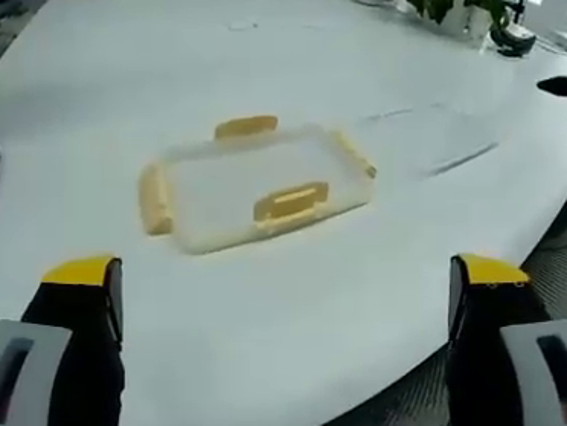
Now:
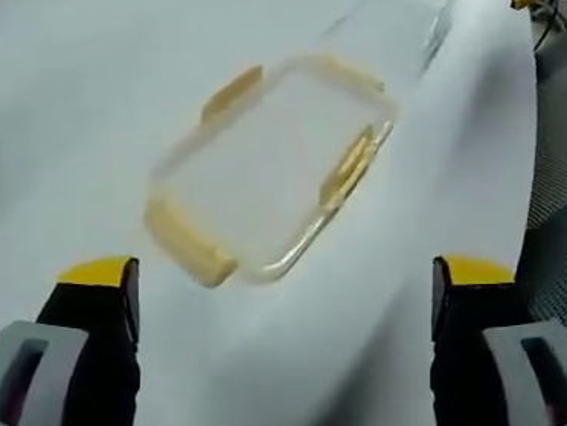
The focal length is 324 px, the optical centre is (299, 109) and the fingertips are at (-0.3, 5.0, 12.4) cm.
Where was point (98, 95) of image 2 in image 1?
[160, 96]
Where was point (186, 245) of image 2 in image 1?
[151, 199]
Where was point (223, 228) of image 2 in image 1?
[183, 206]
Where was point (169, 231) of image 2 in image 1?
[148, 188]
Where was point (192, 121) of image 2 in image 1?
[208, 136]
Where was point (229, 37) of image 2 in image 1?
[278, 97]
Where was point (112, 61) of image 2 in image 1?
[185, 80]
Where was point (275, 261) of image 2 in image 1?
[201, 243]
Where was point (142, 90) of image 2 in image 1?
[191, 106]
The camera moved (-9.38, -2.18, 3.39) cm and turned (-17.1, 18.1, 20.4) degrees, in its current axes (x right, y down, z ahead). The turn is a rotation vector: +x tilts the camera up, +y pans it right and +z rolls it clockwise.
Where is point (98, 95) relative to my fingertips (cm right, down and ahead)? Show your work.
Match in image 1: (160, 96)
Lens distortion: too large to triangulate
Depth by eye ≈ 24.7 cm
Right of the camera ≈ -17.9 cm
Down from the camera ≈ -1.2 cm
From the fingertips = (right, down, depth) − fingertips = (-17.9, -1.2, 24.7) − (-0.3, 5.0, 12.4) = (-17.6, -6.2, 12.3) cm
Between the fingers? no
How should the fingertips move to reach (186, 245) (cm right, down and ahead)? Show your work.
Match in image 1: (151, 199)
Lens distortion: large, but it mostly cancels out here
Corrected for the turn = (151, 199) rotated by (17.1, -18.1, -20.4) degrees = (52, 180)
Disparity in x = 52 − 186 = -134 px
Pixels from centre = 52 − 299 = -247 px
Depth = (focal length × move right − pixels from centre × move ahead) ÷ disparity = (324 × (-9.38) − (-247) × 3.39) ÷ (-134) = (-3039.12 − (-837.33)) ÷ (-134) = -2201.79 ÷ (-134) = 16.4 cm
Right of the camera ≈ -6.4 cm
Down from the camera ≈ 7.7 cm
From the fingertips = (right, down, depth) − fingertips = (-6.4, 7.7, 16.4) − (-0.3, 5.0, 12.4) = (-6.1, 2.7, 4.0) cm
Between the fingers? no
